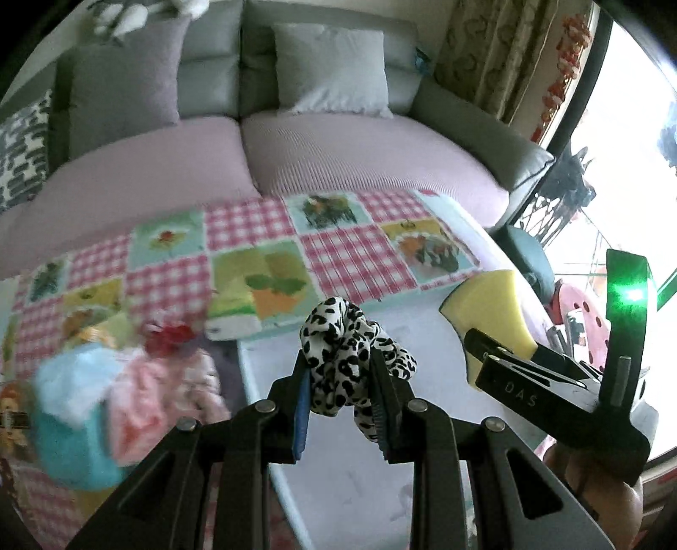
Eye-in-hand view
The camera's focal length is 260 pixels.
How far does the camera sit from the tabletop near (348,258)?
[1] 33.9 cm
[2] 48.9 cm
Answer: 1
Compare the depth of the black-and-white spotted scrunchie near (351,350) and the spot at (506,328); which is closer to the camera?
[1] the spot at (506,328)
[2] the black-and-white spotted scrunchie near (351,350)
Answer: 2
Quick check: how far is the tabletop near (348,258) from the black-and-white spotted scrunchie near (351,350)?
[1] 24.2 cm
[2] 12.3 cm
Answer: 1
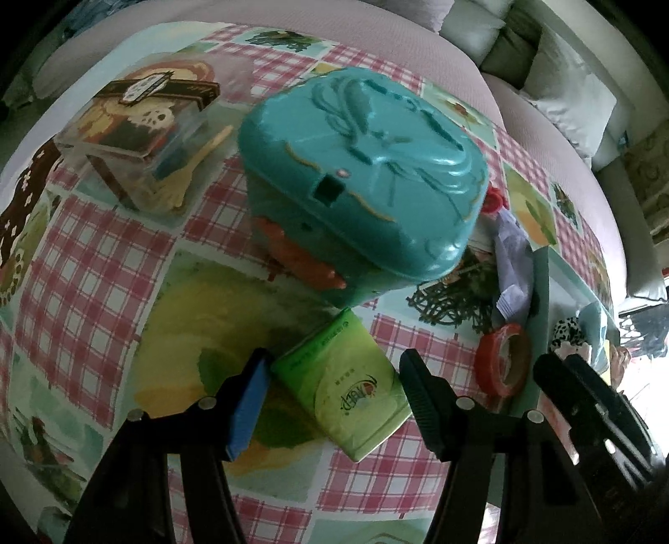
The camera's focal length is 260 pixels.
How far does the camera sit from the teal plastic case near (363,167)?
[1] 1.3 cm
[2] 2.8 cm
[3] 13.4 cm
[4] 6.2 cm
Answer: 4
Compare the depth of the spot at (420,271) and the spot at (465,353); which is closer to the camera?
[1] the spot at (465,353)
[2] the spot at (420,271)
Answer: 2
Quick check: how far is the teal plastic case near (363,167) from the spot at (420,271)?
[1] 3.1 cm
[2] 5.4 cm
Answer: 1
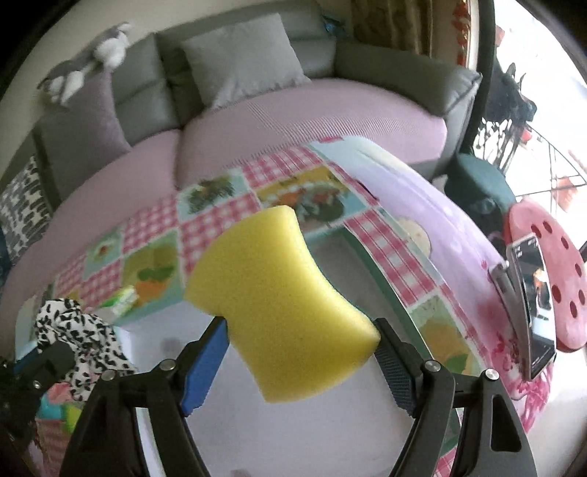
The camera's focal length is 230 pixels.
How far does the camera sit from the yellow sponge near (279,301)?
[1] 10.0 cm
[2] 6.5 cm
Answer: 1
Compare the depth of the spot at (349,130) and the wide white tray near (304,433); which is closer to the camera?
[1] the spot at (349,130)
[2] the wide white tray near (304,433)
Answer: 2
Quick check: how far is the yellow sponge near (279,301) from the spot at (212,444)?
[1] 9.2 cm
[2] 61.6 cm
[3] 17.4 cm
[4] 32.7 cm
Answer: 3
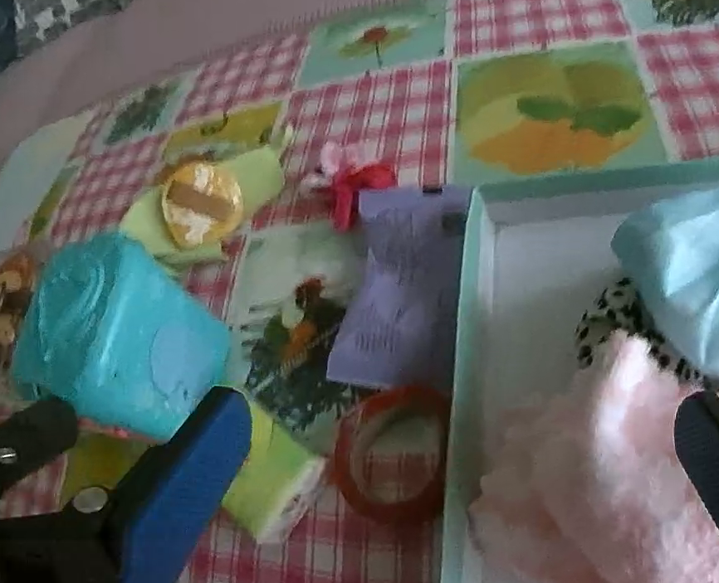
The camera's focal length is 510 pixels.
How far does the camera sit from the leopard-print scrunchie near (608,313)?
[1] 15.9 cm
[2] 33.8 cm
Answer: 1
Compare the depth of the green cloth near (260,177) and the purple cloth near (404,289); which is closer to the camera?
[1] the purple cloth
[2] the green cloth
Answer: 1
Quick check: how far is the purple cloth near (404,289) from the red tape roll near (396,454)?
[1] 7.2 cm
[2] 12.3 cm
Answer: 1
